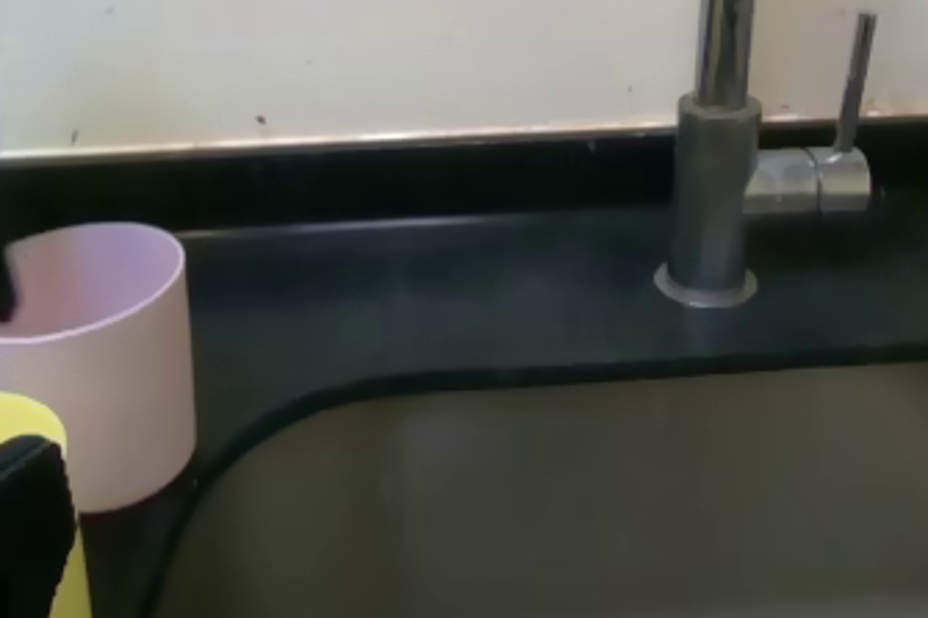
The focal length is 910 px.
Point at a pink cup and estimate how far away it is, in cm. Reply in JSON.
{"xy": [90, 350], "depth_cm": 28.2}
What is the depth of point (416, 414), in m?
0.384
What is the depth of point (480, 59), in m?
0.482
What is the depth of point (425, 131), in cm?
49.5
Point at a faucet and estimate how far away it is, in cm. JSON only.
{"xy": [738, 181], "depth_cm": 39.9}
